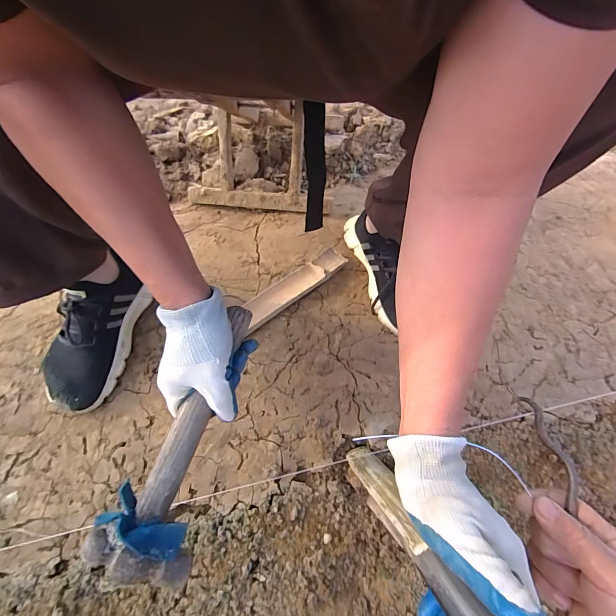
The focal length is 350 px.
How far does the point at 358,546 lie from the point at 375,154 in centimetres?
71.2

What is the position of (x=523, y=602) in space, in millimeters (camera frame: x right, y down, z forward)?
(121, 165, 194)

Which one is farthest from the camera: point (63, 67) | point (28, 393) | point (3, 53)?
point (28, 393)

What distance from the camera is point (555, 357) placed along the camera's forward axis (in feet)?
1.684

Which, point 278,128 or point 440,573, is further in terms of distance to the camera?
point 278,128

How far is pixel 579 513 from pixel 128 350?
21.55 inches

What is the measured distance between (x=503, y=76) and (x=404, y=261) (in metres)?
0.144

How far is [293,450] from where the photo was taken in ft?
1.468

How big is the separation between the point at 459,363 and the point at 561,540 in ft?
0.557

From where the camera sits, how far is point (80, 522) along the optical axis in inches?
15.83

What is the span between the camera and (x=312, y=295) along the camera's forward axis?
1.872 ft

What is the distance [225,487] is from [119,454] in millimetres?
142

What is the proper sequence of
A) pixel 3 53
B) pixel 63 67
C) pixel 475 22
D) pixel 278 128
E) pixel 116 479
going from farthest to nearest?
pixel 278 128 > pixel 116 479 > pixel 63 67 > pixel 3 53 > pixel 475 22

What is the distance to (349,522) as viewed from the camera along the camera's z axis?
40.9cm

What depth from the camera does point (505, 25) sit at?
7.24 inches

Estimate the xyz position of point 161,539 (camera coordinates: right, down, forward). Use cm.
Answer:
(-13.0, 20.5, 30.6)

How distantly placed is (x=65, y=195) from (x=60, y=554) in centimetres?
39.0

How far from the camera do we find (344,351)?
20.25 inches

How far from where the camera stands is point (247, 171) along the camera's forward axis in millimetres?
712

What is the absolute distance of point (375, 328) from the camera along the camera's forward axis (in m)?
0.537

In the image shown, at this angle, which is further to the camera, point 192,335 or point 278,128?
point 278,128

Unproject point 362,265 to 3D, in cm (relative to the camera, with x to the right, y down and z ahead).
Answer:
(9.5, -7.4, 60.0)

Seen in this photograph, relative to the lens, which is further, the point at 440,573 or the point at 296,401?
the point at 296,401
